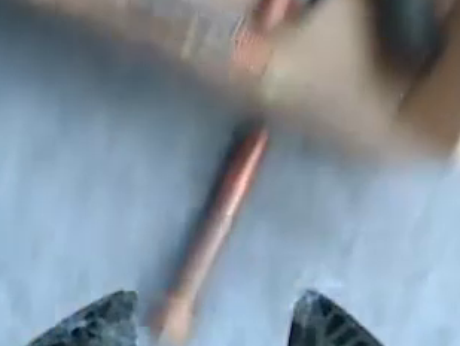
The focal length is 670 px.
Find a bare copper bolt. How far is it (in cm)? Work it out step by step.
Position in the image: (176, 321)
Edges: (166, 342), (266, 127)
Size in the image = √((266 - 166)² + (342 - 127)²) = 237 px
Real size ≈ 7.3 cm
Depth = focal length · real size / size in the image = 670 · 7.3 / 237 = 20.6 cm
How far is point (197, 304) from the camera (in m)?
0.211
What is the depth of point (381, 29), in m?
0.211
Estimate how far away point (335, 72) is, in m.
0.216
